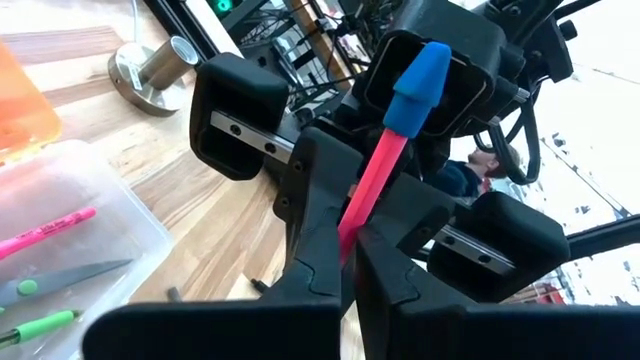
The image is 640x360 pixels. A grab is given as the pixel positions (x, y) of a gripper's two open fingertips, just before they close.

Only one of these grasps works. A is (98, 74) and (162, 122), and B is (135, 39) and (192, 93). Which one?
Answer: B

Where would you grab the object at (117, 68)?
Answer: [[149, 43], [188, 83]]

